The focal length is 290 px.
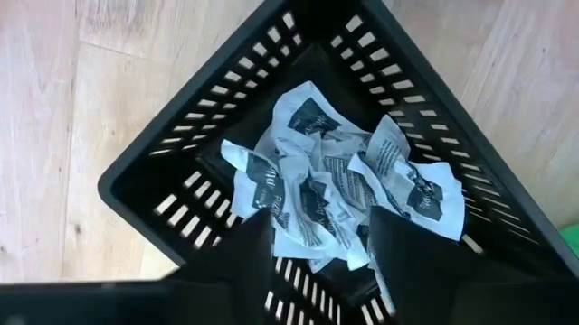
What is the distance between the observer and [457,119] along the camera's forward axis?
0.310 feet

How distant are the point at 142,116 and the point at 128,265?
3.61 inches

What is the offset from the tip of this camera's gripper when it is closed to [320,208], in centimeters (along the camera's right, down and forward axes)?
(0.2, -0.1, 1.4)

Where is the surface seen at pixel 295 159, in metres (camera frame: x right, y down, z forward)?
(0.001, -0.003, 0.124)

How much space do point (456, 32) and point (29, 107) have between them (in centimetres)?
21.2

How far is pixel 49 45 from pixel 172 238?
11.4 cm

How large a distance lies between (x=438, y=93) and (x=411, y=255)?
2.05 inches

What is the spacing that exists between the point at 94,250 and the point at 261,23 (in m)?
0.164

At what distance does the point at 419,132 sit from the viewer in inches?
4.72

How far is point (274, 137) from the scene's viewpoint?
0.126m

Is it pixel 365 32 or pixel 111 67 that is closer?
pixel 365 32

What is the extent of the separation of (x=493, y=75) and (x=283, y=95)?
101 millimetres

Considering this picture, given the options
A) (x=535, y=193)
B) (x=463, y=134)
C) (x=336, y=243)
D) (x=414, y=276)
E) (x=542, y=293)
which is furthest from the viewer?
(x=535, y=193)

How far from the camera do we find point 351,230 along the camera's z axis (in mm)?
121

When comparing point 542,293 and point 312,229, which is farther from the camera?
point 312,229

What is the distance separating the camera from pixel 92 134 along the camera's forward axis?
15.1 cm

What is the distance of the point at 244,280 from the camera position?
6.8 centimetres

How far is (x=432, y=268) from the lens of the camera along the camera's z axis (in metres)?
0.065

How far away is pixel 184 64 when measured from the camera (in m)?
0.139

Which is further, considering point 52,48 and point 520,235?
point 52,48

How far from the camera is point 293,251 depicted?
126 mm

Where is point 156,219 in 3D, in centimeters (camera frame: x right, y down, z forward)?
(-5.2, 2.1, 11.2)

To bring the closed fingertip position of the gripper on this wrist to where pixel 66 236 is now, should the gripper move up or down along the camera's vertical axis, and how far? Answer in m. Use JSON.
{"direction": "down", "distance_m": 0.023}

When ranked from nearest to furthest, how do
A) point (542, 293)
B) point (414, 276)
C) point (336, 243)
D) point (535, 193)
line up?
point (542, 293) → point (414, 276) → point (336, 243) → point (535, 193)

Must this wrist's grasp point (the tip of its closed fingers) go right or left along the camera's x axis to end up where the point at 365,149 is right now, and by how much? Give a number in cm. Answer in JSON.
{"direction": "right", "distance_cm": 2.3}

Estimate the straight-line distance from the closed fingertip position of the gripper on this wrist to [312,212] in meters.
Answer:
0.015

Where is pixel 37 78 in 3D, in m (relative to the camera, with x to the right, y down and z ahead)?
(-0.126, -0.043, 0.143)
